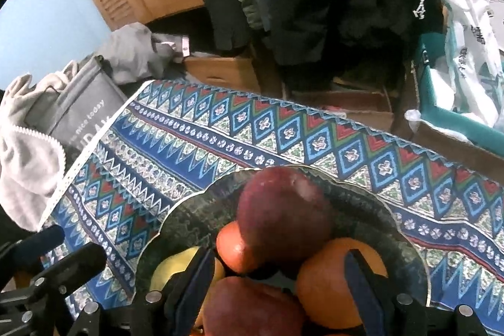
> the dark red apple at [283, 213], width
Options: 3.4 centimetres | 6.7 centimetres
6.7 centimetres
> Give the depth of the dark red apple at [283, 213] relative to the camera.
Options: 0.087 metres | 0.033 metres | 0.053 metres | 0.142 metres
0.142 metres
